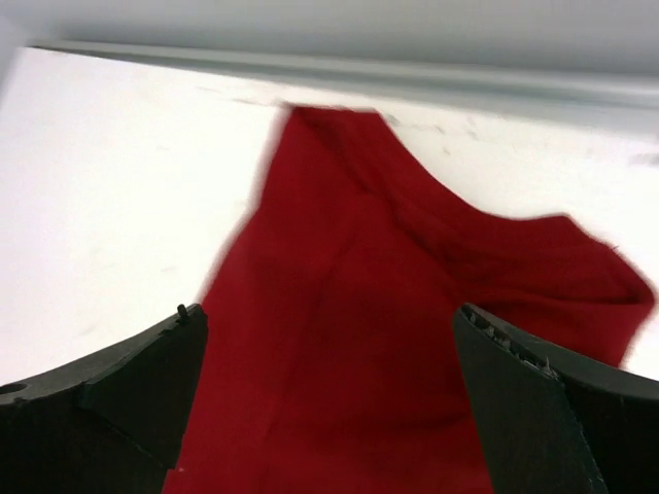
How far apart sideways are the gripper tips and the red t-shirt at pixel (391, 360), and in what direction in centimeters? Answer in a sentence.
That's 3.4 centimeters right.
